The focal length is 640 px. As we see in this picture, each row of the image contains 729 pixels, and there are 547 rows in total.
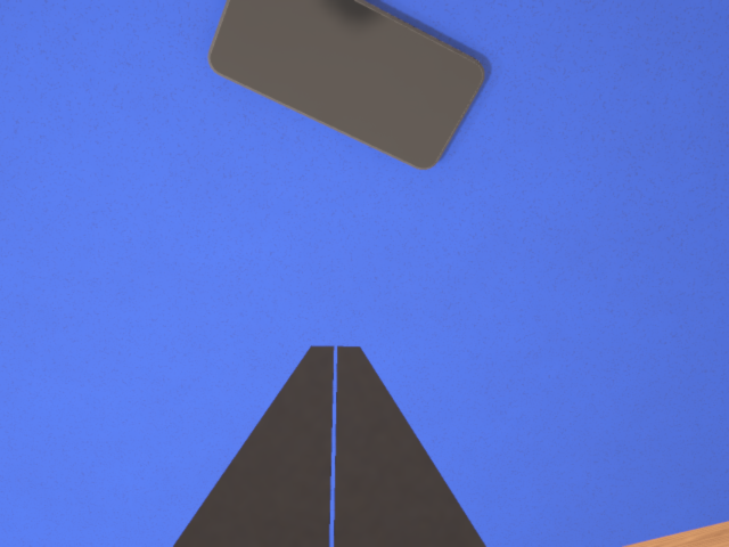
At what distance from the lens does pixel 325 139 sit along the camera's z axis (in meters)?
0.419

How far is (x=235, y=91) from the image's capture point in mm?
404

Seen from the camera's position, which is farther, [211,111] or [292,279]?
[292,279]

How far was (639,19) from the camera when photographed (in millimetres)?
385

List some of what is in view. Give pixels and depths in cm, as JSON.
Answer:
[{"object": "phone", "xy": [350, 71], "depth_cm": 39.0}]

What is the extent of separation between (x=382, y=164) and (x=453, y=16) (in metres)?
0.101

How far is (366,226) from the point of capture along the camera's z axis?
1.476 ft

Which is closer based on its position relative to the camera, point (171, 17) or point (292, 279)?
point (171, 17)

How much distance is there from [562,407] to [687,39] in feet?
0.954

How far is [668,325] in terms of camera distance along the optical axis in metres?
0.492

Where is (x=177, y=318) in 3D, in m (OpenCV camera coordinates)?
(-0.144, 0.034, 0.487)

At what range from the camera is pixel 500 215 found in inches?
17.59

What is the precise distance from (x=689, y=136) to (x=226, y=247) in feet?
1.055

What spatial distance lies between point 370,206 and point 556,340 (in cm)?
18.3

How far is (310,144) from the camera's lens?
421 mm

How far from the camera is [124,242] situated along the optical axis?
455 mm

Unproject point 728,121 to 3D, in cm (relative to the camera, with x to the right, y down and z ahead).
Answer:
(23.4, -9.8, 41.5)
